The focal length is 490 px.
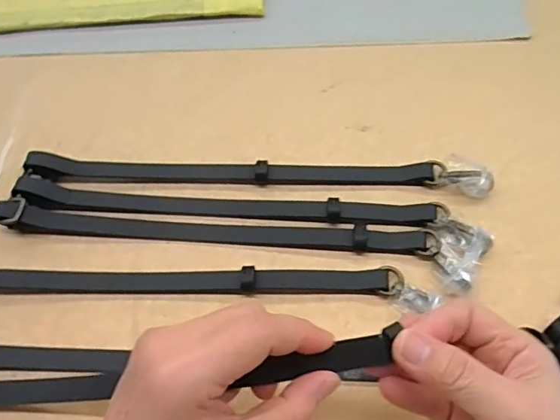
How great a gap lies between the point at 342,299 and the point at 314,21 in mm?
329

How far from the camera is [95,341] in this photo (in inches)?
13.85

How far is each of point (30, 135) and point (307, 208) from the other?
25.8cm

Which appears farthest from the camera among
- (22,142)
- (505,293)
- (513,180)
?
(22,142)

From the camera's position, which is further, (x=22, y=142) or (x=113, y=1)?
(x=113, y=1)

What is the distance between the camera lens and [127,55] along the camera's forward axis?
0.496 m

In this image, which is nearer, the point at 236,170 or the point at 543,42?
the point at 236,170

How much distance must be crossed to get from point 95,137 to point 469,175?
1.049 ft

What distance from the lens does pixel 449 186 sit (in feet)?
1.272

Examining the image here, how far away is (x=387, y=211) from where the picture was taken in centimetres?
38.4

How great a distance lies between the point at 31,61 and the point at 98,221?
0.717 ft

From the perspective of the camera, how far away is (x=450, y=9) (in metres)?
0.576

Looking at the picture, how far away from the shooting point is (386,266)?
14.15 inches

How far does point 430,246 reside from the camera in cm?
36.3

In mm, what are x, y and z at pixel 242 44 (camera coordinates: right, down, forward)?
(-38, -170, 505)

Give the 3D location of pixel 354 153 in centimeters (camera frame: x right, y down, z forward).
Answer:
(6.5, -4.9, 42.3)

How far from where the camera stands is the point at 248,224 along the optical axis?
0.393m

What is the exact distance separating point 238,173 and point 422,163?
15.4 centimetres

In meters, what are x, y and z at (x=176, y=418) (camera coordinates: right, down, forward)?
(-0.043, 0.087, 0.207)

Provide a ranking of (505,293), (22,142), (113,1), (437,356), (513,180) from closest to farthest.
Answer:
(437,356) < (505,293) < (513,180) < (22,142) < (113,1)

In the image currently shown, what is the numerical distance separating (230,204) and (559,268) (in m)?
0.257

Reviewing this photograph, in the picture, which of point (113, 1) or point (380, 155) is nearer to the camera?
point (380, 155)

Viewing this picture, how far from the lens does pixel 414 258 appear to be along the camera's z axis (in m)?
0.367
